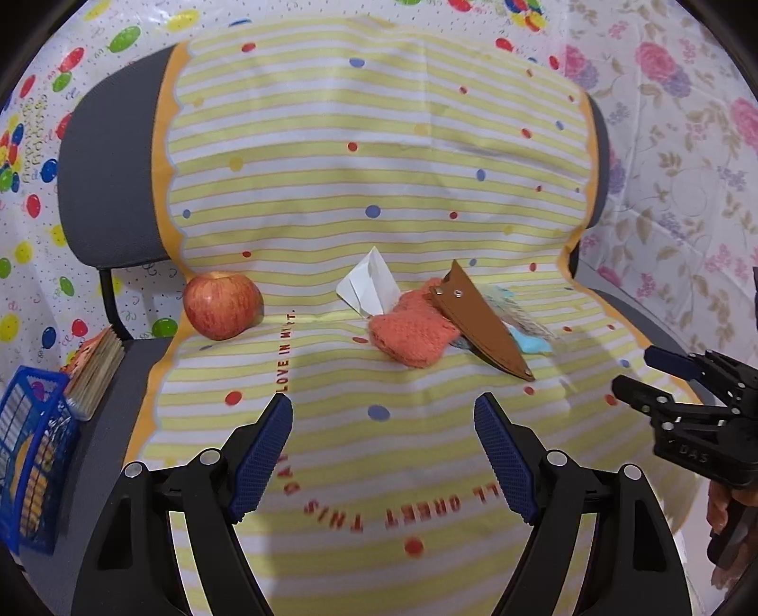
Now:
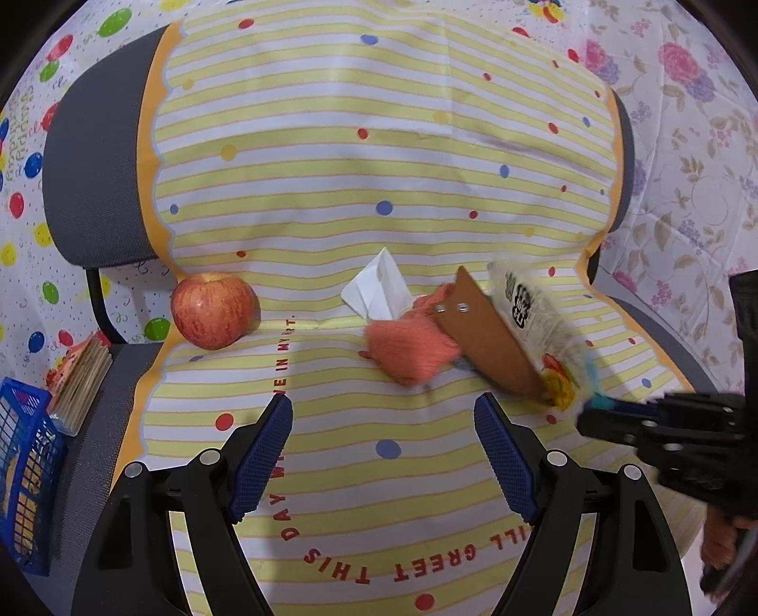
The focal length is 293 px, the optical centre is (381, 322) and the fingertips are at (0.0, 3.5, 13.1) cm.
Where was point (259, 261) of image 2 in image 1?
[263, 261]
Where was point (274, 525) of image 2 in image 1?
[277, 481]
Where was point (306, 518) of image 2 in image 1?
[306, 473]
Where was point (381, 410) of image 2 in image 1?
[375, 384]
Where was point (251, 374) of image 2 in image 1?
[257, 358]
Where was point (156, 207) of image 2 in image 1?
[169, 211]
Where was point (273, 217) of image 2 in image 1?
[275, 221]
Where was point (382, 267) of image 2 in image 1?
[372, 264]
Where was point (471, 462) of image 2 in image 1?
[456, 423]
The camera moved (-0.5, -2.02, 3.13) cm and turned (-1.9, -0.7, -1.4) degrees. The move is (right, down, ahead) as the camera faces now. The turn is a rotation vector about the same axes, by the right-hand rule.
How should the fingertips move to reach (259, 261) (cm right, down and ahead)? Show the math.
In image 1: (263, 261)
Lens distortion: too large to triangulate
Depth: about 25.0 cm
Right of the camera: about -11.2 cm
Down from the camera: about -5.6 cm
From the fingertips = (right, down, depth) - fingertips = (-11.2, -5.6, 25.0) - (0.0, 3.5, 13.1) = (-11.2, -9.1, 11.9) cm
Between the fingers? no
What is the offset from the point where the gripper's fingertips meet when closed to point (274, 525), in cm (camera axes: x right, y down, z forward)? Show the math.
In image 1: (277, 481)
Lens distortion: too large to triangulate
Depth: about 12.3 cm
Right of the camera: about -5.8 cm
Down from the camera: about 11.0 cm
From the fingertips = (right, down, depth) - fingertips = (-5.8, 11.0, 12.3) - (0.0, 3.5, 13.1) = (-5.8, 7.5, -0.8) cm
Between the fingers? no
